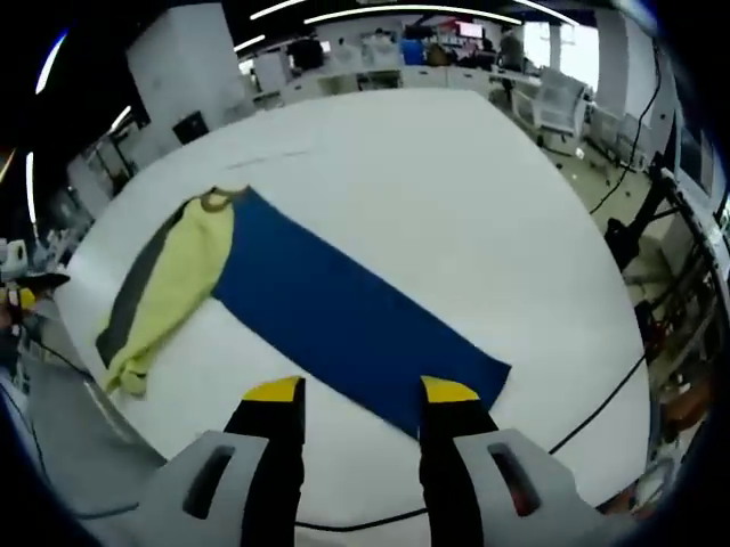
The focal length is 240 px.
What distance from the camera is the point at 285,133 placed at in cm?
57.9

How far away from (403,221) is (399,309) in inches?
4.54

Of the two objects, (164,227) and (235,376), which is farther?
(164,227)

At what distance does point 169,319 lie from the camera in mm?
232

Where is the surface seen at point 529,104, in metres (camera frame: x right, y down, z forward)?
(1.256, -1.267, 1.127)

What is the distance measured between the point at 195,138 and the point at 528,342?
300.0 centimetres

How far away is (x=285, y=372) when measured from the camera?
190mm

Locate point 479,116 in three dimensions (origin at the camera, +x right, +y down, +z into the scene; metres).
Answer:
(0.317, -0.422, 0.490)

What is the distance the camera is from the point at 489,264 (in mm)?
219

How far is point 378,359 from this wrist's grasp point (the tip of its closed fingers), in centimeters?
5.7

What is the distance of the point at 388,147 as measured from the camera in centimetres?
40.5

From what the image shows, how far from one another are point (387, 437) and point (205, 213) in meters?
0.44

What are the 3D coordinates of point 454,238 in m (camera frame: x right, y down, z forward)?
(0.101, -0.038, 0.247)

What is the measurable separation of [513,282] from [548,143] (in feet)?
8.07

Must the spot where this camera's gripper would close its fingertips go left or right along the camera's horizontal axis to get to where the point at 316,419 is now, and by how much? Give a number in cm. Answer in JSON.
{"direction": "left", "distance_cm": 4.6}

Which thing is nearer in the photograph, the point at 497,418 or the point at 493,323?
the point at 497,418

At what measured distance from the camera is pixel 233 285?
0.26m

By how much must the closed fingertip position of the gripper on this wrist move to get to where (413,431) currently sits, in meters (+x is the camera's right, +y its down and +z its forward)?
(0.026, 0.058, 0.017)

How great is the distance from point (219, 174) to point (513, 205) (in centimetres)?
62.7

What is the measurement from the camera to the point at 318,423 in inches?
6.30

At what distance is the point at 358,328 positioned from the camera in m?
0.20

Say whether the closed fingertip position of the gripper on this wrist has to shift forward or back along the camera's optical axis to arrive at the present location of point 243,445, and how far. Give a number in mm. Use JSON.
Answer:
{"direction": "back", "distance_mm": 75}

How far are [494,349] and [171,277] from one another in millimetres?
420

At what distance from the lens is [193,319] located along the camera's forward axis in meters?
0.24

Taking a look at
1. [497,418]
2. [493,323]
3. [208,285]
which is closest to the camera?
[497,418]

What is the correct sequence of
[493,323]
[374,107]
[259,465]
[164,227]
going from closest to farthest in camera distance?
[259,465], [493,323], [164,227], [374,107]

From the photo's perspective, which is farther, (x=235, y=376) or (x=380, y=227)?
(x=380, y=227)
